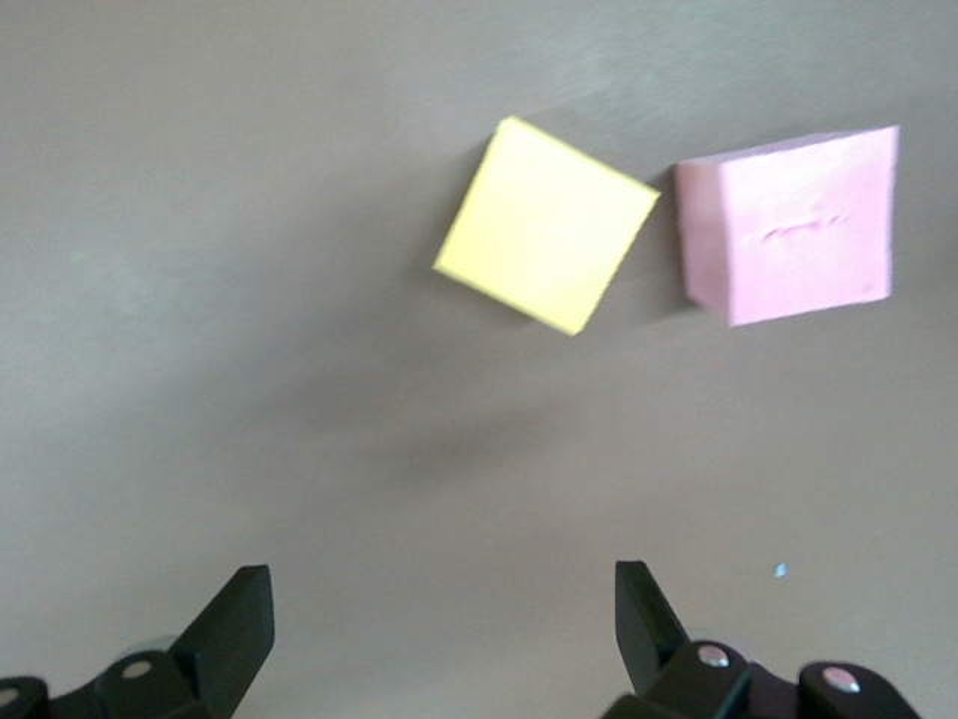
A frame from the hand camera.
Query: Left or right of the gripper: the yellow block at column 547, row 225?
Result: right
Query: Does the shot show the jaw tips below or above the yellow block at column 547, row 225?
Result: Below
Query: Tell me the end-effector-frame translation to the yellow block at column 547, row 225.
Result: Right by 3.5 cm / up by 10.3 cm / forward by 6.1 cm
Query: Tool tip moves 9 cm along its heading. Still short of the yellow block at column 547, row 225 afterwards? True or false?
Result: False
